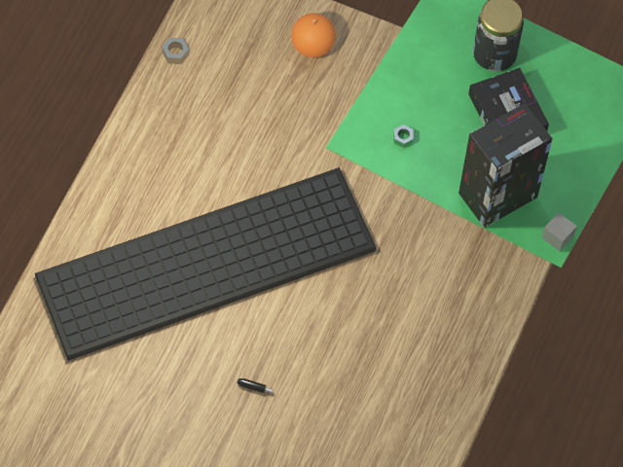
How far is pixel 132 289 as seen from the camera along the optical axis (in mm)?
2925

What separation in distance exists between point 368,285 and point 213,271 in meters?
0.206

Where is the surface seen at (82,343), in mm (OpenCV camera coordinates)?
(-297, 143, 2889)

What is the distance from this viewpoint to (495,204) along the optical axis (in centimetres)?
294.5

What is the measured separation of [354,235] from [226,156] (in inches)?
8.48

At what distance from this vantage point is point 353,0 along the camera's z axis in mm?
4038

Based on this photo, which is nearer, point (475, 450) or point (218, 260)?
point (218, 260)

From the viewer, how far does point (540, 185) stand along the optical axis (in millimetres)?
2982

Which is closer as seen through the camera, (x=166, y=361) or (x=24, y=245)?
(x=166, y=361)

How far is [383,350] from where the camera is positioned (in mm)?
2914

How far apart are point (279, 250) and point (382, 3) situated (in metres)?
1.177

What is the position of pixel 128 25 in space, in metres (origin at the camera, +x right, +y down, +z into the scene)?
(-0.327, -0.373, 4.003)

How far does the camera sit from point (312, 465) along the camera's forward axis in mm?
2842

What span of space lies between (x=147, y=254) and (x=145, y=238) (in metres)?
0.025

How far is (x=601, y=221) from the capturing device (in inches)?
151.72

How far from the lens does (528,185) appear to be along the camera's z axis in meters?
2.954
